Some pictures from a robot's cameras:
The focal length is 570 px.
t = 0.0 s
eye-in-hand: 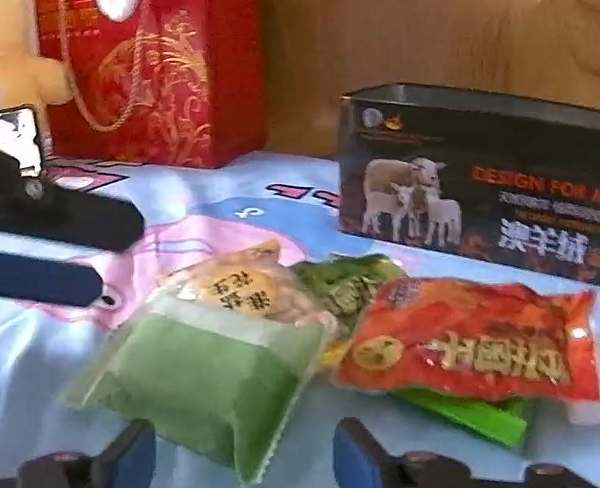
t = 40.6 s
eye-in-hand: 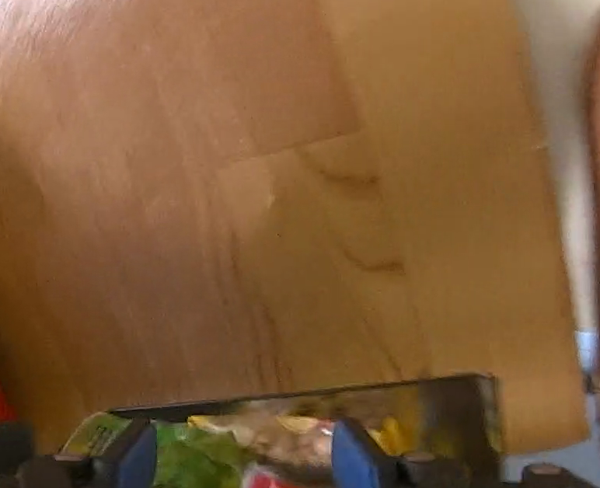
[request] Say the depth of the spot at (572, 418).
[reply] It's about 30.1 centimeters away.
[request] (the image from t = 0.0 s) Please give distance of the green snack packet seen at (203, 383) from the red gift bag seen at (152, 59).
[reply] Roughly 38.2 centimeters.
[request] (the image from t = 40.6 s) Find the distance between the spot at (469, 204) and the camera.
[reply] Maybe 29.4 centimeters.
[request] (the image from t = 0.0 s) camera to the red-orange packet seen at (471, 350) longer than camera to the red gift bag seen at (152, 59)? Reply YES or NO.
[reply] NO
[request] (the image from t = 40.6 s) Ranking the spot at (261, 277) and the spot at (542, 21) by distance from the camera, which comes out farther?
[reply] The spot at (261, 277) is more distant.
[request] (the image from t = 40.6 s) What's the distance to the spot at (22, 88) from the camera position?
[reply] The camera is 32.7 centimeters from the spot at (22, 88).
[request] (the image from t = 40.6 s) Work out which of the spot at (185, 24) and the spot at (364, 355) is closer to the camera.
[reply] The spot at (185, 24) is in front.
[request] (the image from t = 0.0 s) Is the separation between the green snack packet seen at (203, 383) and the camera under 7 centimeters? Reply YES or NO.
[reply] NO
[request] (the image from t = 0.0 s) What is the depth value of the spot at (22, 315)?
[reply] Estimated at 25.7 centimeters.
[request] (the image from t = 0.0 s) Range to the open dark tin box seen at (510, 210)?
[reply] It's about 29.9 centimeters away.
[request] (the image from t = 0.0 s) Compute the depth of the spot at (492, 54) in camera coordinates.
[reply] 46.5 centimeters from the camera.
